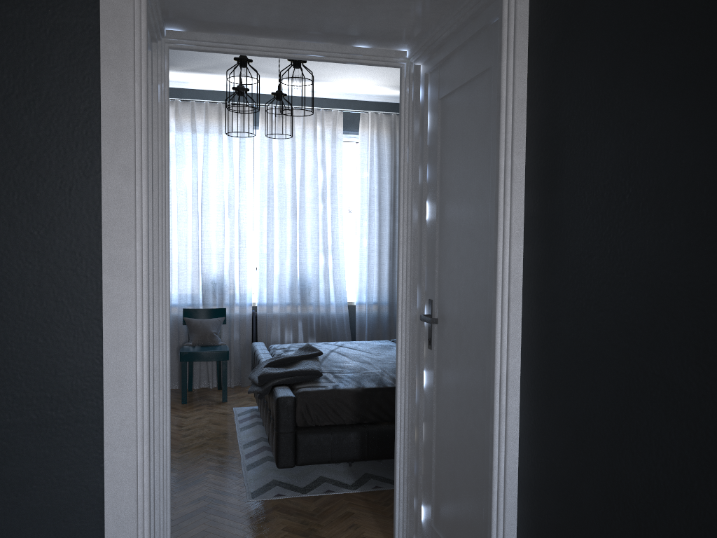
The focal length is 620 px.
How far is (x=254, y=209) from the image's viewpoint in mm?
6521

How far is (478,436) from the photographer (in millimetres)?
2161

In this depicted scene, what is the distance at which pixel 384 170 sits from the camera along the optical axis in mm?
6378

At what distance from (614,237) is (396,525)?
1881 mm

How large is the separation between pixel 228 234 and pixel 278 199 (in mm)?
597

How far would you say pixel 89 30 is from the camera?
60.1 inches

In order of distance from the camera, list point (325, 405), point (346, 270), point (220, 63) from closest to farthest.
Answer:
point (325, 405) < point (220, 63) < point (346, 270)

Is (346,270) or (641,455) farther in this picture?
(346,270)

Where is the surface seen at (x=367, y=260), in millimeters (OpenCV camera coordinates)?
(90, -185, 6384)

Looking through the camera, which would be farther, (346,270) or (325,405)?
(346,270)

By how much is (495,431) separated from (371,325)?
15.1 ft

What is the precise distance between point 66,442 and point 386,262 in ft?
16.5

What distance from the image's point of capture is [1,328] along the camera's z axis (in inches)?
59.6

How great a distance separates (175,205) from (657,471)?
537cm

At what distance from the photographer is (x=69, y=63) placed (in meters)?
1.52

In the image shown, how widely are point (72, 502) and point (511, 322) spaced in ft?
4.15

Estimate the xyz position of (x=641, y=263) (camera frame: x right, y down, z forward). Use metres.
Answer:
(0.59, -0.03, 1.30)

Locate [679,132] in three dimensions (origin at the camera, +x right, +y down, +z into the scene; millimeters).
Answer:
(619, -282, 1197)

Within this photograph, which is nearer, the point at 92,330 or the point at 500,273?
the point at 92,330

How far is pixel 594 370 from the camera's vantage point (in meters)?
1.46

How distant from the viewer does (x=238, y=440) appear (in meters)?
4.44

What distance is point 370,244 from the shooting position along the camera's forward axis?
20.9 ft

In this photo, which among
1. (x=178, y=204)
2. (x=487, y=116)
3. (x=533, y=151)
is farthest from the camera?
(x=178, y=204)
